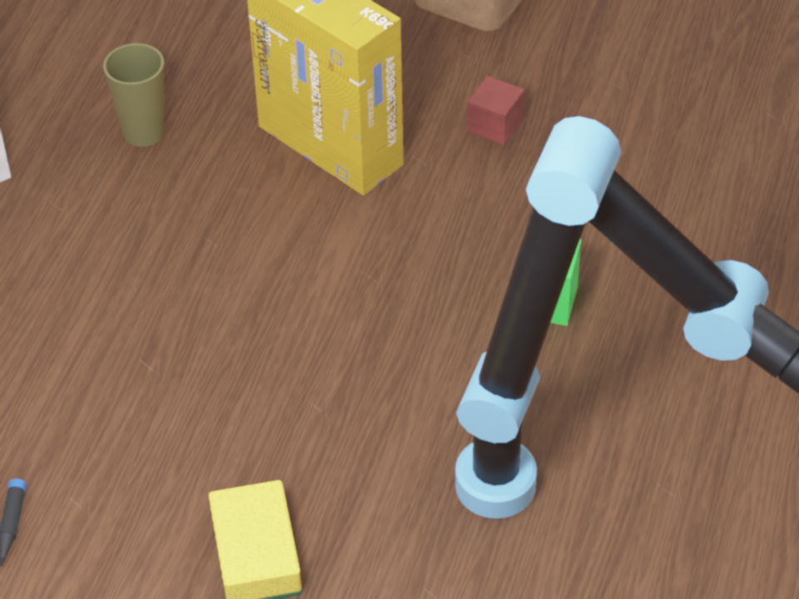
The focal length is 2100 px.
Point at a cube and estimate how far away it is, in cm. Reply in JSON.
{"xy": [495, 110], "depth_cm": 235.4}
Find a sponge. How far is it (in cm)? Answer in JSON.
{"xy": [255, 542], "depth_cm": 198.3}
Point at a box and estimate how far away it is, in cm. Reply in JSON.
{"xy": [331, 84], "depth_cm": 224.6}
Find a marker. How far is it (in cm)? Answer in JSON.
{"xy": [11, 516], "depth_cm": 203.5}
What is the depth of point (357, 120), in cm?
225.2
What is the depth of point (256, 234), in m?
2.300
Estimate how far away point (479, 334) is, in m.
2.200
